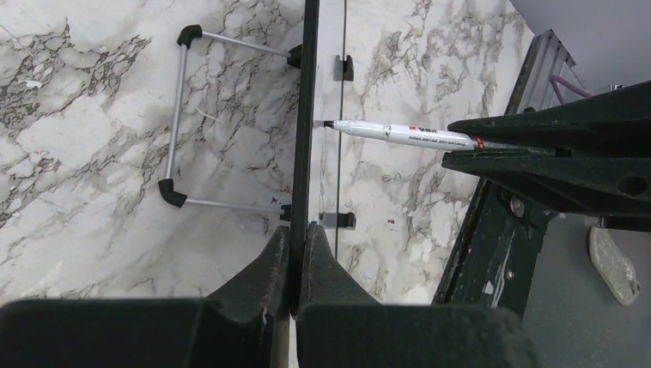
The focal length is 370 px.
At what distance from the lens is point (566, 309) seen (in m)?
0.54

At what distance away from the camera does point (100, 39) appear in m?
0.28

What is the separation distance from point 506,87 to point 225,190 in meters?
0.49

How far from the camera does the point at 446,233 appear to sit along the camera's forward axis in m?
0.44

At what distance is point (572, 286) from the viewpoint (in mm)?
563

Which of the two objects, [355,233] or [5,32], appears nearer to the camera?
[5,32]

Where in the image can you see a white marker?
[397, 134]

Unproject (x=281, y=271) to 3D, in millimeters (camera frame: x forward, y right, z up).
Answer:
(95, -11, -23)

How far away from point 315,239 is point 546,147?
13.1 centimetres

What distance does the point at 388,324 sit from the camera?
0.03 metres

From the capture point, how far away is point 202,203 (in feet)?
0.96

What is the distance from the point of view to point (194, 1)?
0.33 meters

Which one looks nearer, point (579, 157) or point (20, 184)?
point (579, 157)

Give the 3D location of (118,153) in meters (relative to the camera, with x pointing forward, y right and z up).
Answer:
(0.268, -0.152, 0.023)

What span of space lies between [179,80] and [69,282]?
17.1 cm

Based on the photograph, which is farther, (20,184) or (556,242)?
(556,242)

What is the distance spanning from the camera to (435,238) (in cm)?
43.1

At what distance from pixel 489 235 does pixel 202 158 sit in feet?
1.22
